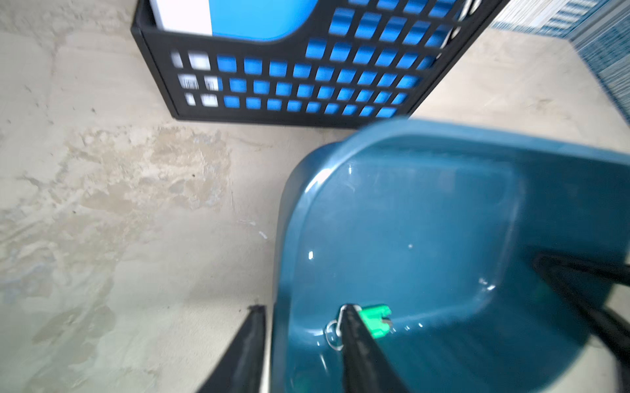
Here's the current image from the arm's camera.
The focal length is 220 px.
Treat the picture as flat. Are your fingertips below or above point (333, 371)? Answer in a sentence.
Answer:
In the picture, the fingertips are above point (333, 371).
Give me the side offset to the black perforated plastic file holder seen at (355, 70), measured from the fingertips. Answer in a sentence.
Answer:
Measured left/right from the fingertips, the black perforated plastic file holder sits 4.4 cm to the right.
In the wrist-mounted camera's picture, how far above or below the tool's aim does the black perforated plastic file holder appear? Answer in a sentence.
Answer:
In gripper coordinates, the vertical delta from the gripper's pointing axis to the black perforated plastic file holder is 8.9 cm up.
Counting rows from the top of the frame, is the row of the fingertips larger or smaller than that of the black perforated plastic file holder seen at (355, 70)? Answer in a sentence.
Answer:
The row number is larger for the fingertips.
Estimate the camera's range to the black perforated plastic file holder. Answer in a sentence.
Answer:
From the viewpoint of this photo, the black perforated plastic file holder is 19.2 cm away.
